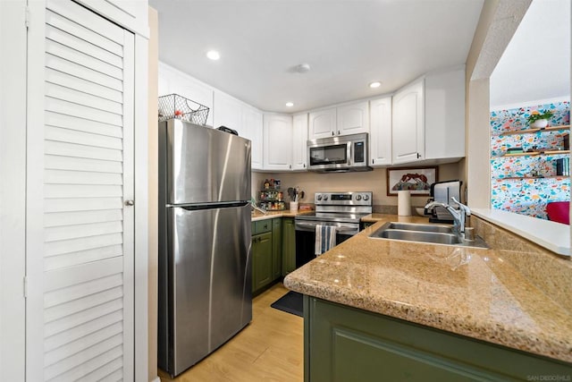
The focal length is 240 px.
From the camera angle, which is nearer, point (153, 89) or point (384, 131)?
point (153, 89)

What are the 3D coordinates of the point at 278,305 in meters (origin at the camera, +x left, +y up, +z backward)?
(0.08, -1.13, -2.38)

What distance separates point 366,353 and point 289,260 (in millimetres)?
2276

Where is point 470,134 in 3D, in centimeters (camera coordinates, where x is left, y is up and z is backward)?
(-144, 44, -187)

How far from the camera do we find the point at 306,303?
0.72m

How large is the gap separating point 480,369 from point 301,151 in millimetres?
2850

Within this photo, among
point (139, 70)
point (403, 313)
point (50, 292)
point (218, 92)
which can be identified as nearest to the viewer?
point (403, 313)

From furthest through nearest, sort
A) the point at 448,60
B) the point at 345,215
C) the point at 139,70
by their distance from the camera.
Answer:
the point at 345,215
the point at 448,60
the point at 139,70

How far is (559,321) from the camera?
47 centimetres

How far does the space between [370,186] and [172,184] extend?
7.98 ft

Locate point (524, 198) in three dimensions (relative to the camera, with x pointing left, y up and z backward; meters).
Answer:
(-3.51, -0.11, -3.54)

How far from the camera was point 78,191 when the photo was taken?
3.25ft

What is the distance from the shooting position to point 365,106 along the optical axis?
2781 millimetres

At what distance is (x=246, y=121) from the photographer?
2.91 m

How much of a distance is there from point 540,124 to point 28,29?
16.7 ft

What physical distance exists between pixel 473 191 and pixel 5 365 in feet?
8.67

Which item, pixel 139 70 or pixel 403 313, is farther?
pixel 139 70

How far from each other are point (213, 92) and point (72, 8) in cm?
153

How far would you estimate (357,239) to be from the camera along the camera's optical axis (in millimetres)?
1346

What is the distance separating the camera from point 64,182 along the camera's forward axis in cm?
95

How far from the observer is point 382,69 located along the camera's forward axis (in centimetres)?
213

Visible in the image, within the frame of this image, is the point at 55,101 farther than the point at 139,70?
No

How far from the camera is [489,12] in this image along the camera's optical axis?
1.24 meters
